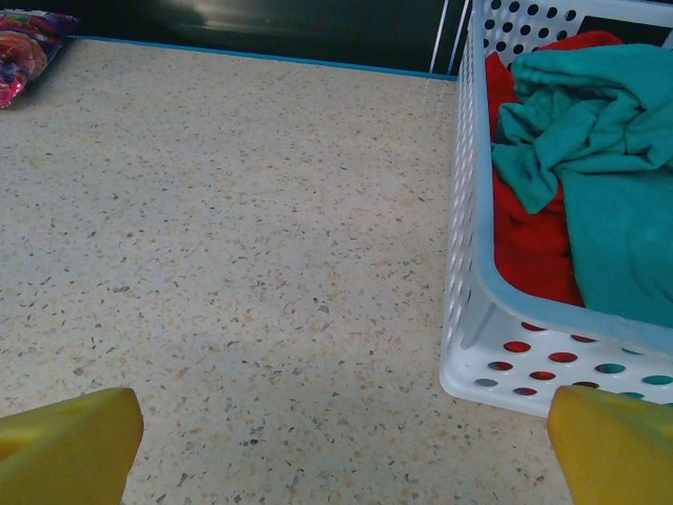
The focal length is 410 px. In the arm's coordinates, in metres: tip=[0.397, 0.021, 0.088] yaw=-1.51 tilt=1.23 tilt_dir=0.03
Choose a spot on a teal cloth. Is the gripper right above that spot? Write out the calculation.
Teal cloth: pixel (610, 210)
Going straight down, the gripper lands at: (326, 500)
Gap right in the image ≈ 0.141 m
Gap up in the image ≈ 0.123 m
Image right, in the arm's axes = (cos(yaw), sin(yaw)) = (cos(-1.51), sin(-1.51)) = (0.061, -0.998)
Image up, in the arm's axes = (-sin(yaw), cos(yaw)) = (0.998, 0.061)
Move = gap right × image right + gap up × image up = 0.141 × (0.061, -0.998) + 0.123 × (0.998, 0.061) = (0.131, -0.133) m
Goal = tip + move = (0.397, 0.021) + (0.131, -0.133) = (0.528, -0.112) m
Distance to move = √(0.131² + (-0.133)²) = 0.187 m
Lined up (within 0.02 m)? 0.187 ≥ 0.02, so no
